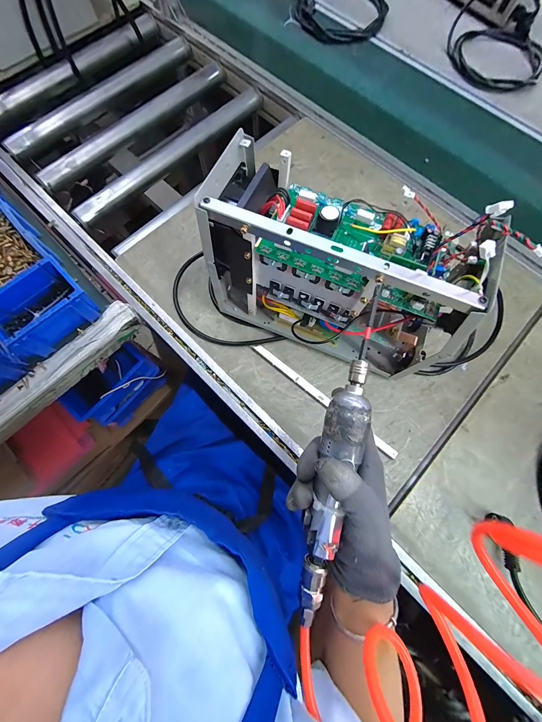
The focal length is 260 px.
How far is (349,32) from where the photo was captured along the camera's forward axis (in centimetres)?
73.7

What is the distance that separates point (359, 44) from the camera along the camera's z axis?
736 mm

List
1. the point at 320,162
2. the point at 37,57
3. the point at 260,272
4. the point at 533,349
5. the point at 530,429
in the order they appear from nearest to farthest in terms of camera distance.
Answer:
the point at 260,272 → the point at 530,429 → the point at 533,349 → the point at 320,162 → the point at 37,57

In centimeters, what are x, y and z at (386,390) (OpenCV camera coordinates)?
(21.0, 5.3, 47.4)

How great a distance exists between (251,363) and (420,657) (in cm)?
70.7

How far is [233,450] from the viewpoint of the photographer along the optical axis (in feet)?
1.751

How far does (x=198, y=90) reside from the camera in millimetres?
725

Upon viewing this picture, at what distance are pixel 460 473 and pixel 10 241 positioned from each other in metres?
0.899

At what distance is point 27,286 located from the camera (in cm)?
44.1

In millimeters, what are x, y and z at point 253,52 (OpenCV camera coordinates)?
(-51, -880, 745)

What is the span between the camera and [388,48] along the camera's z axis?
73.1cm

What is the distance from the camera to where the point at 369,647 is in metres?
0.192

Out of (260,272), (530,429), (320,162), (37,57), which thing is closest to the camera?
(260,272)

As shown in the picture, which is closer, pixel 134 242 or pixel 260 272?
pixel 260 272

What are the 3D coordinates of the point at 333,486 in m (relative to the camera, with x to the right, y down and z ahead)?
(0.048, 0.095, 0.199)

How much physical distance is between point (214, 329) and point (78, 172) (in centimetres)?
59.1

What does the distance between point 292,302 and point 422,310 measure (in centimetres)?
17.5

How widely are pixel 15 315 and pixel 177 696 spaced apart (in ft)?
1.862

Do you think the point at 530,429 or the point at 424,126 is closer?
the point at 530,429

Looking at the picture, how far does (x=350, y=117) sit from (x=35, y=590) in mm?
965

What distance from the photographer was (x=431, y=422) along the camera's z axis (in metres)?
0.460

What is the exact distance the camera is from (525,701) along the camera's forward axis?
1.145 ft
